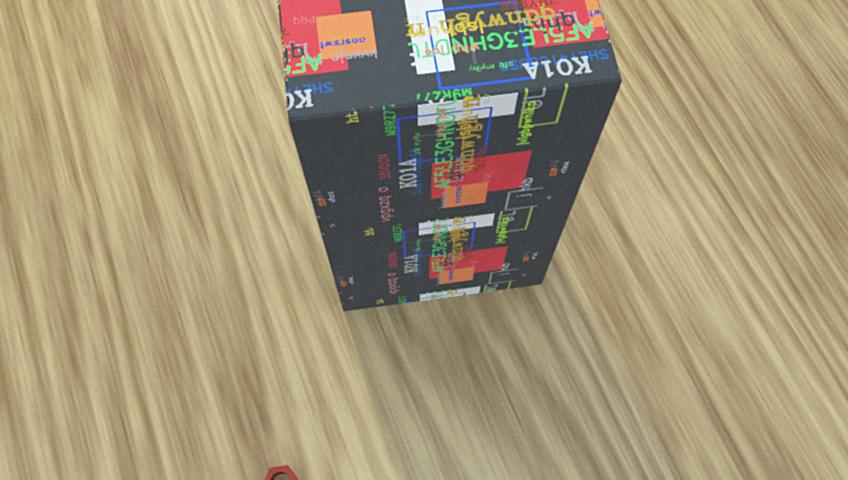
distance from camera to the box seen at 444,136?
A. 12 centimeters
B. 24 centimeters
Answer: B. 24 centimeters
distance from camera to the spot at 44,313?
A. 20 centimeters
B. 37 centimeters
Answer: B. 37 centimeters
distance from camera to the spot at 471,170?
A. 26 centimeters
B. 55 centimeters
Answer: A. 26 centimeters
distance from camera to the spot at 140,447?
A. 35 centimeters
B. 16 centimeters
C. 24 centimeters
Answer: A. 35 centimeters
